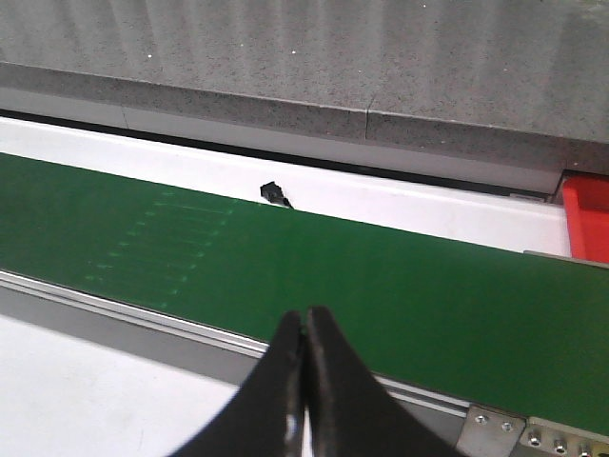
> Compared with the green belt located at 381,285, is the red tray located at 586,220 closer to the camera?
no
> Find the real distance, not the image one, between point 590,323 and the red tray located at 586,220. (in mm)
228
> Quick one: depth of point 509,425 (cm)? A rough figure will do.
29
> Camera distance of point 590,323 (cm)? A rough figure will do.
34
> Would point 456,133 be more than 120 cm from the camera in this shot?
no
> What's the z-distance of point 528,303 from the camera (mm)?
353
